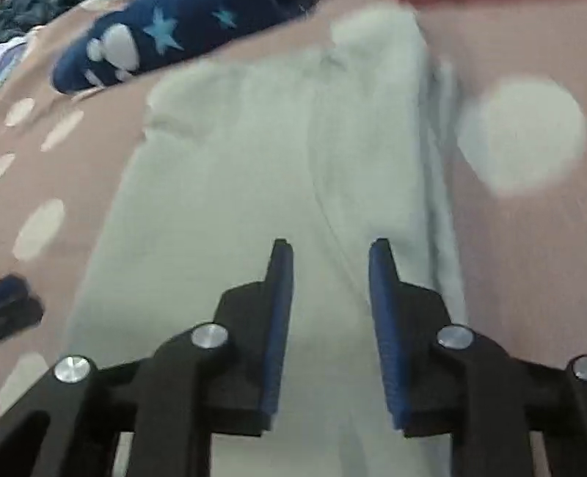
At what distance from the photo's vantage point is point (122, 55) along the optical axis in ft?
1.74

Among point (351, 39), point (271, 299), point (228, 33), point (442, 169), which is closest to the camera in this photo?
point (271, 299)

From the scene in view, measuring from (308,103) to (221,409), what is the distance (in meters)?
0.23

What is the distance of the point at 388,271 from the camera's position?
0.11 meters

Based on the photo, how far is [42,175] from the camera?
44.7 cm

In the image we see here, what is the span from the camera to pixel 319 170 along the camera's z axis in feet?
0.78

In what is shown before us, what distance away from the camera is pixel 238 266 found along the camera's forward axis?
223 mm

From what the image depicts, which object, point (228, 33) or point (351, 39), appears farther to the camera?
point (228, 33)

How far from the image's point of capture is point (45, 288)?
318 mm

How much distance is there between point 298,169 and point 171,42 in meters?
0.35

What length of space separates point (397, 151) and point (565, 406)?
162mm

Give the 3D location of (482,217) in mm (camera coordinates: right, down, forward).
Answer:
(82, -7, 185)

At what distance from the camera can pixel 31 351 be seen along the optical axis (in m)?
0.28

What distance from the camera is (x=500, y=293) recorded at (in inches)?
6.50

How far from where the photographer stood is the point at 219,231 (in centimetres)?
24.5

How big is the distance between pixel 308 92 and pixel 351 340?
16.9cm

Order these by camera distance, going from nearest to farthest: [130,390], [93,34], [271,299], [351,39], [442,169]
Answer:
[130,390] → [271,299] → [442,169] → [351,39] → [93,34]

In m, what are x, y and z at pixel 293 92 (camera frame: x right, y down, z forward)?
(-0.001, -0.097, 0.289)

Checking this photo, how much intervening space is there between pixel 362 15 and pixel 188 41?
250mm

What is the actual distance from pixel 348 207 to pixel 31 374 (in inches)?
9.82

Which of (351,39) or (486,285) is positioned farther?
(351,39)

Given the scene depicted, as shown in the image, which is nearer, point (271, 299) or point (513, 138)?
point (271, 299)

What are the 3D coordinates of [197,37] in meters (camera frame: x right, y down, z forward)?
(-0.116, -0.231, 0.482)
